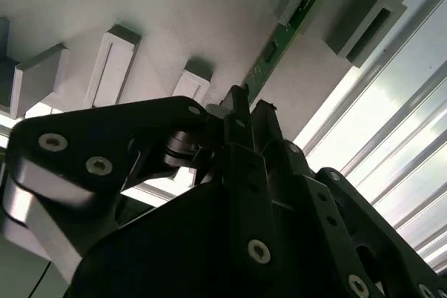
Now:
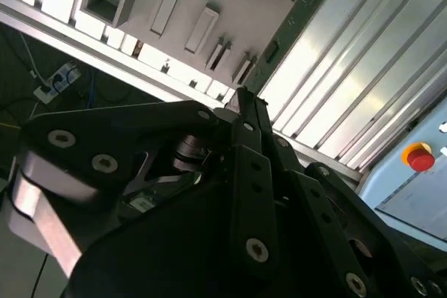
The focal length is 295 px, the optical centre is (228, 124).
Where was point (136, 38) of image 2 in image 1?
hidden
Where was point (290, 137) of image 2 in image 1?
hidden
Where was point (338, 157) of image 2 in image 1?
hidden
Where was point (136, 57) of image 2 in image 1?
hidden
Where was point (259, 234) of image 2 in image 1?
on the gripper
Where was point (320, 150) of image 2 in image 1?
hidden
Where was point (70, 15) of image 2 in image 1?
out of view
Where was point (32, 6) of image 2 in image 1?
out of view
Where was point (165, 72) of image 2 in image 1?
hidden
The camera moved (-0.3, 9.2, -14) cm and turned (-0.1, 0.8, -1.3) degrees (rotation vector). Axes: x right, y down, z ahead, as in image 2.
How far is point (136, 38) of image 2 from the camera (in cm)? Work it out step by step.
Same point in image 1: hidden, so can't triangulate
Depth by eye ≈ 35.1 cm
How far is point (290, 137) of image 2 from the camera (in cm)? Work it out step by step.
Same point in image 1: hidden, so can't triangulate
Depth by eye ≈ 42.1 cm
